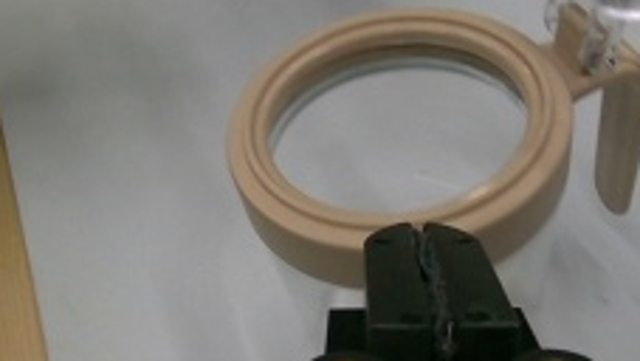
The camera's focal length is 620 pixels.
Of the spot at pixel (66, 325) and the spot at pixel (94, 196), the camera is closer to the spot at pixel (66, 325).
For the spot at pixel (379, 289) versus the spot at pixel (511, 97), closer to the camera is the spot at pixel (379, 289).
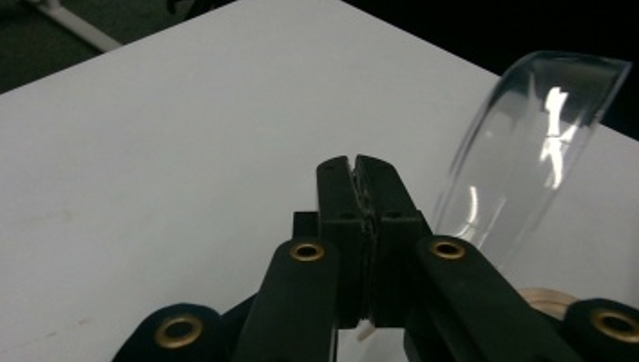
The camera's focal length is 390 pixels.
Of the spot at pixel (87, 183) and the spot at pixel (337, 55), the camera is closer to the spot at pixel (87, 183).
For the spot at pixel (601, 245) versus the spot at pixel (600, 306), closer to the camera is the spot at pixel (600, 306).
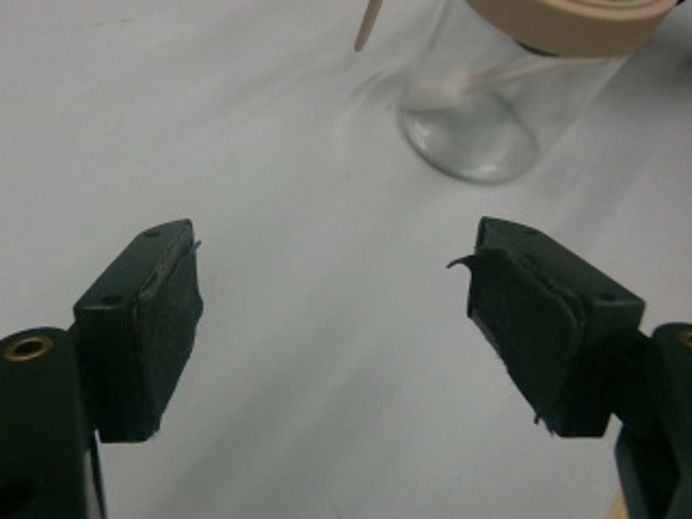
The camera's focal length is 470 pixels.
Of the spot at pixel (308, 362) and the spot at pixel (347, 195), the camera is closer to the spot at pixel (308, 362).
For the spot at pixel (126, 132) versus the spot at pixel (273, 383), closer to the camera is the spot at pixel (273, 383).
